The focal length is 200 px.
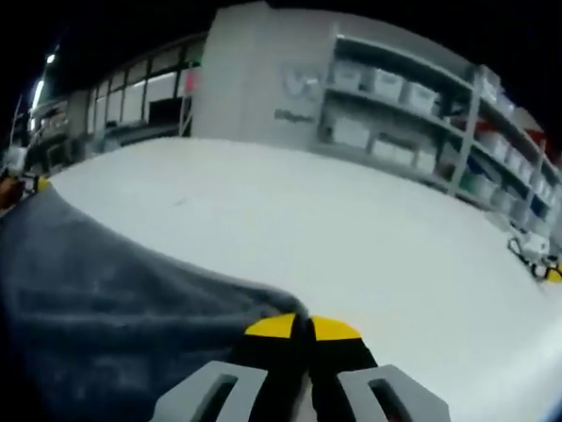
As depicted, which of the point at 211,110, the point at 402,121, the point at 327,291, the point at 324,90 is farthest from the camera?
the point at 211,110

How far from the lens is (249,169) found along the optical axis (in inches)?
16.79

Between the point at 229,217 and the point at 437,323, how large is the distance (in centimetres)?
24.2

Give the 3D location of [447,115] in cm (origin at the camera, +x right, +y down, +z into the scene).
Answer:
(198.1, -123.6, 160.3)

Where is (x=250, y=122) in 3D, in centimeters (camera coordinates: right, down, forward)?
(-39.8, -111.3, 232.4)

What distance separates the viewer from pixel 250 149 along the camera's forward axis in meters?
0.657

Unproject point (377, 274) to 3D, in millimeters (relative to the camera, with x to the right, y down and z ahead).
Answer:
(91, 59, 168)

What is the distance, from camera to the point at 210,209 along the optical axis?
0.804ft

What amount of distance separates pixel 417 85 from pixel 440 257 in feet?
5.920

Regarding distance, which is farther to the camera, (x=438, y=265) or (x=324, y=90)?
(x=324, y=90)

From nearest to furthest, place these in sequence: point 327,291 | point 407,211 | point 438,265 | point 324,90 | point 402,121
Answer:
point 327,291 → point 438,265 → point 407,211 → point 324,90 → point 402,121

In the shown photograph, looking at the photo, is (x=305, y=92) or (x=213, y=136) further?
(x=213, y=136)

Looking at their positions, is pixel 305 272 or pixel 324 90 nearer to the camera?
pixel 305 272

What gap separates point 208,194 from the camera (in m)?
0.286

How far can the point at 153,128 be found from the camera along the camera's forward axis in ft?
6.145

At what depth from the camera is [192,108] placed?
2238 mm

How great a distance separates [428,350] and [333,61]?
251.4 centimetres

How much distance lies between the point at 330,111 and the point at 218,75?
1.511 meters

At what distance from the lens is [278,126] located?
229.3 centimetres

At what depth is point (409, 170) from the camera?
169.4cm

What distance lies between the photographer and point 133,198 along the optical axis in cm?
24.5

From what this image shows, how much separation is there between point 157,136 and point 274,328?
2.656 metres

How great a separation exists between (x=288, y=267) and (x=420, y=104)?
1909mm
